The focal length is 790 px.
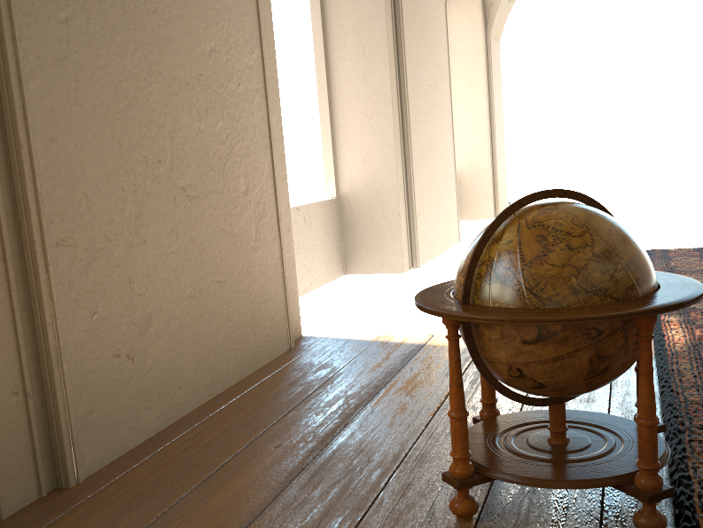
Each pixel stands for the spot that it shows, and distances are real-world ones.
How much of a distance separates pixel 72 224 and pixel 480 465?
2.57 meters

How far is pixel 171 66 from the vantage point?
544 centimetres

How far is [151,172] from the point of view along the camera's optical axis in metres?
5.15

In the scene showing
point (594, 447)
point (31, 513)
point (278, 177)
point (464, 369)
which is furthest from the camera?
point (278, 177)

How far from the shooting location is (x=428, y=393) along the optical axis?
5.50 meters

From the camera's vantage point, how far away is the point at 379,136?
11078 millimetres

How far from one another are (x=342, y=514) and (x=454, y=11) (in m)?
16.2

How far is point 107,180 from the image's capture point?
4.71m

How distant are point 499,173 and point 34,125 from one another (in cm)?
1608

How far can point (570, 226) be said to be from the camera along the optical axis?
339 cm

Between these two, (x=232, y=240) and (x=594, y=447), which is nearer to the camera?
(x=594, y=447)

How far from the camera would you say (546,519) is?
3.51 meters

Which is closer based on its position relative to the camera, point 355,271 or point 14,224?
point 14,224

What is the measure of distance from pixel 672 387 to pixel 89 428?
3.65 meters

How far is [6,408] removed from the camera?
3.97 metres

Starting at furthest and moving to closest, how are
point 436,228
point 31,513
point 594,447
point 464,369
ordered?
1. point 436,228
2. point 464,369
3. point 31,513
4. point 594,447

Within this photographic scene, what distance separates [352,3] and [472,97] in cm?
793

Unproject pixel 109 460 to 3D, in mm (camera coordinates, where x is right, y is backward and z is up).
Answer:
(-1446, -4608, -1171)

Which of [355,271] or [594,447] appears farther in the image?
[355,271]

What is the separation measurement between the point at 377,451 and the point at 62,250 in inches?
82.6

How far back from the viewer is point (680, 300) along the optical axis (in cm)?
322

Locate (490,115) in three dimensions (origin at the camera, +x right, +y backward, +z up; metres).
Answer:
(3.25, -18.69, 3.46)

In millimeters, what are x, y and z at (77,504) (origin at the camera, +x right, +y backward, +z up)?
(-1439, -4038, -1263)
